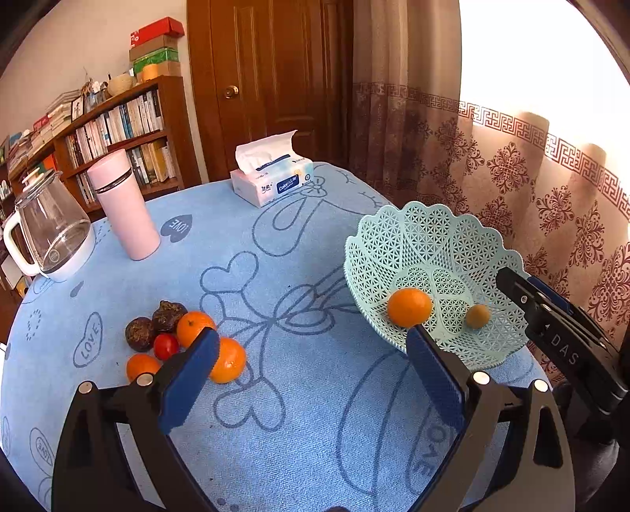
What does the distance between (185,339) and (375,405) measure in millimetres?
174

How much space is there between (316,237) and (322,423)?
22.7 cm

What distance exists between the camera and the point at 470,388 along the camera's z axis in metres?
0.060

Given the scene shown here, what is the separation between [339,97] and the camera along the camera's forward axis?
102.4 centimetres

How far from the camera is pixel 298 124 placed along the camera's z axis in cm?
109.8

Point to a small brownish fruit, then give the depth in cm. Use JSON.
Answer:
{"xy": [478, 316], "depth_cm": 19.7}

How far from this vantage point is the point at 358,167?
3.294ft

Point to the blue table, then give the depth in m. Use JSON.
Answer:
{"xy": [315, 394], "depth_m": 0.178}

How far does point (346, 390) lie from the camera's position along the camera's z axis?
0.586 ft

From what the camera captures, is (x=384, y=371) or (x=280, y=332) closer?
(x=384, y=371)

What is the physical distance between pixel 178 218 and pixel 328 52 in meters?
1.101

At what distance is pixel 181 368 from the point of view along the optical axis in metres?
0.073

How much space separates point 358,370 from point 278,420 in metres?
0.081

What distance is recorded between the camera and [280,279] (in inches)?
10.66

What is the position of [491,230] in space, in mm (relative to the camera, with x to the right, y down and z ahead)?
(222, -37, 240)

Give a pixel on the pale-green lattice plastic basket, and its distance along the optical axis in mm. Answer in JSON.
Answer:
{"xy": [417, 232], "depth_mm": 287}

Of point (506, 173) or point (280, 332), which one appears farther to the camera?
point (506, 173)

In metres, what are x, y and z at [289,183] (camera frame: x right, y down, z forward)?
(-0.039, -0.131, 0.403)

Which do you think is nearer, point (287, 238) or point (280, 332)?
point (280, 332)

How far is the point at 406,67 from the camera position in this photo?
1.913 feet
